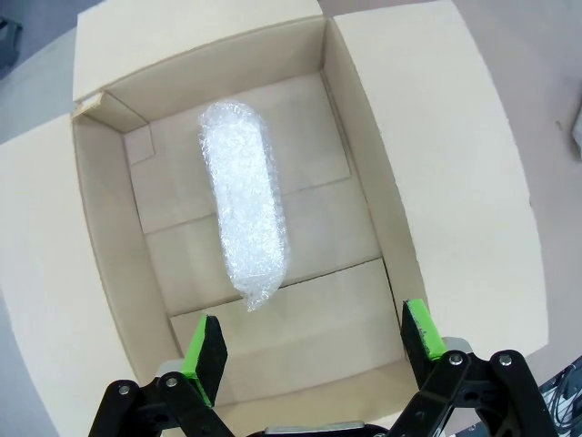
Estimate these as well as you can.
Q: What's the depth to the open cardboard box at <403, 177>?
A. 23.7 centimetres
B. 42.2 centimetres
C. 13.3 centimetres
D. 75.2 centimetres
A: A
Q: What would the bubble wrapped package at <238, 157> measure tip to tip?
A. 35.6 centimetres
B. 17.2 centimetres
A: B
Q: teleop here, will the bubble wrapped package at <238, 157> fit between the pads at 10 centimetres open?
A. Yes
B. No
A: A
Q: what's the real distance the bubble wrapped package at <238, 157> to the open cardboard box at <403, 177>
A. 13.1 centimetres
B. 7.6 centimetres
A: A
